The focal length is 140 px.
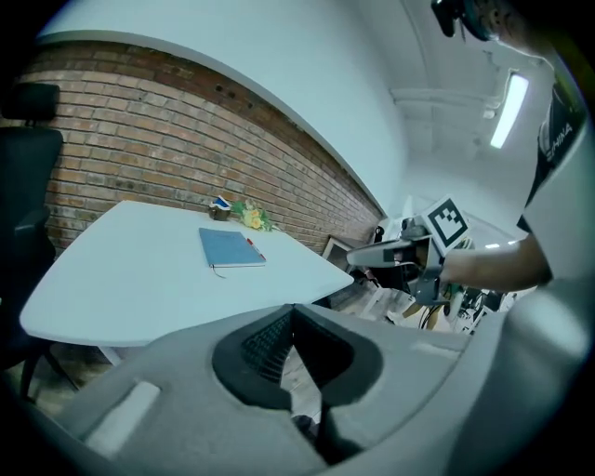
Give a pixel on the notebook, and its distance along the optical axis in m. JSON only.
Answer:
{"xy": [231, 248], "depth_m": 0.381}

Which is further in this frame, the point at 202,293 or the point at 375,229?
the point at 375,229

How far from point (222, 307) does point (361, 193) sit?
197.1cm

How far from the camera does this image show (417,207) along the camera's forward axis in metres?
2.38

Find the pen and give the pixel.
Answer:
[254, 245]

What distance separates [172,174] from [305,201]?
0.94 meters

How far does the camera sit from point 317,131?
0.79 m

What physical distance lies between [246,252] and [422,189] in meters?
3.56

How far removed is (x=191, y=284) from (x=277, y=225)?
88.5cm

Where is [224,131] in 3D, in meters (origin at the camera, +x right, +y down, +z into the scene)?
(-0.366, -0.547, 0.594)

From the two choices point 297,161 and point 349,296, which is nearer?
point 297,161

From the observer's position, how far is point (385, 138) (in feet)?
4.60

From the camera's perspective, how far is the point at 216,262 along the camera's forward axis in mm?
297

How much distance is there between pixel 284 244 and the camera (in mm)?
628

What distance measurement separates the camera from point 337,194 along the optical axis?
1.42 meters

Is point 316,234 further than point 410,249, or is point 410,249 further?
point 316,234

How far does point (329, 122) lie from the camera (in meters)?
0.82

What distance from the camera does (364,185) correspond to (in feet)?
4.86

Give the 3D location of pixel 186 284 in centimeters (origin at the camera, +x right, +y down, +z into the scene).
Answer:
(-18.9, 8.7, 20.4)
